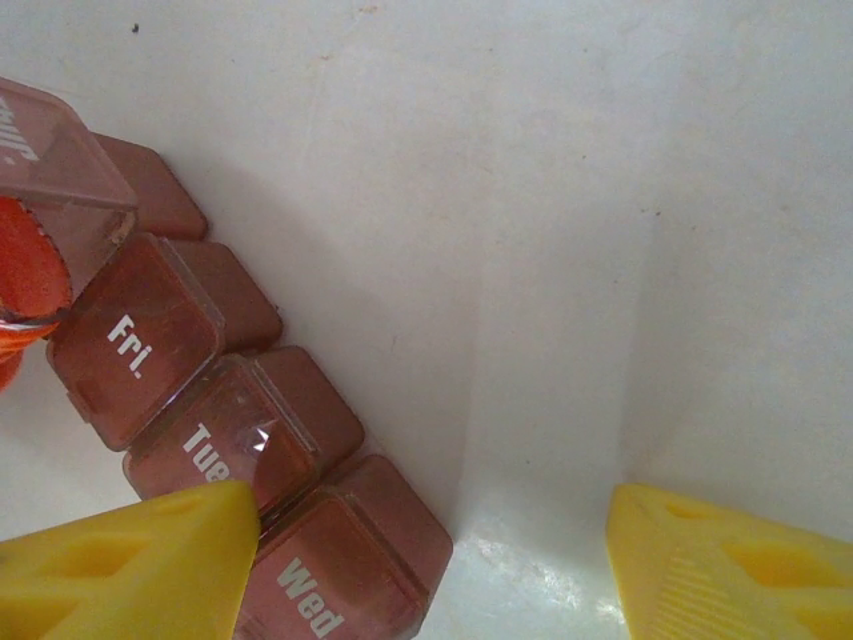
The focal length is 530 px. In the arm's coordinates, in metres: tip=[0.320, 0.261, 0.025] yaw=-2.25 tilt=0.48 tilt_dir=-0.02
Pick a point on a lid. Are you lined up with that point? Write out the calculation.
Lid: at (143, 327)
Spot straight below the gripper: (449, 482)
Gap right in the image: about -0.051 m
Gap up in the image: about 0.032 m
Image right, in the arm's axes = (cos(yaw), sin(yaw)) = (cos(-2.25), sin(-2.25)) = (-0.628, -0.778)
Image up, in the arm's axes = (-sin(yaw), cos(yaw)) = (0.778, -0.628)
Move = gap right * image right + gap up * image up = -0.051 * (-0.628, -0.778) + 0.032 * (0.778, -0.628) = (0.057, 0.020) m
Goal = tip + move = (0.320, 0.261) + (0.057, 0.020) = (0.377, 0.281) m
Distance to move = sqrt(0.057^2 + 0.020^2) = 0.060 m
Lined up (within 0.02 m)? 0.060 >= 0.02, so no
